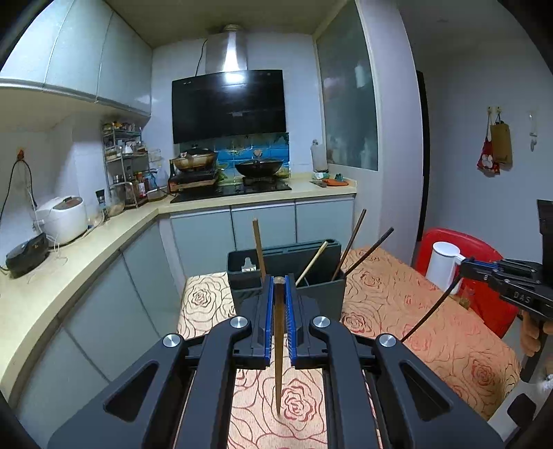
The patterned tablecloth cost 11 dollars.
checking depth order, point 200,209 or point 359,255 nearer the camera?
Point 359,255.
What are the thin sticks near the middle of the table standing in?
A dark grey bin.
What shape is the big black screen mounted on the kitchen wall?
A wide rectangle.
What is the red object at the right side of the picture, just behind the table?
It is a red chair.
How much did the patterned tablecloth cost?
The patterned tablecloth cost 11 dollars.
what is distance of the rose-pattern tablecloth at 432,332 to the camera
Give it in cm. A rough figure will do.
Approx. 32 cm.
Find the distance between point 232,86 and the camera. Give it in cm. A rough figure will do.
Approx. 128 cm.
